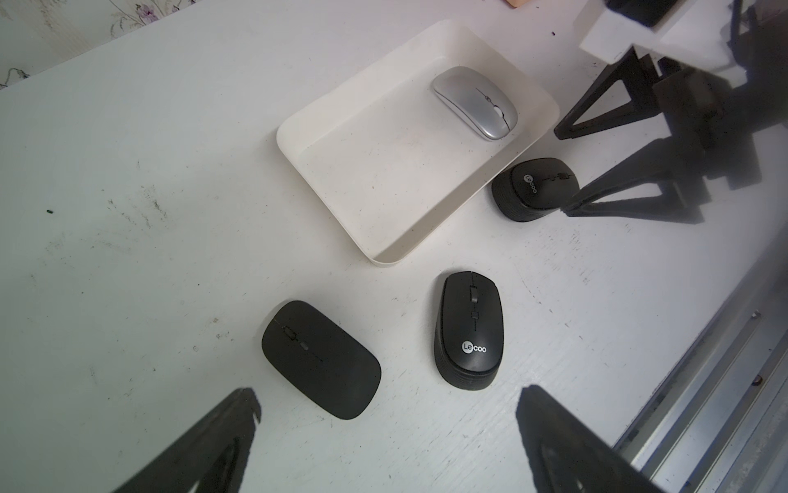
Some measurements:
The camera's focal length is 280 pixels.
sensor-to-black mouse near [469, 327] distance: 241 mm
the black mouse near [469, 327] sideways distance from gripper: Right by 69 mm
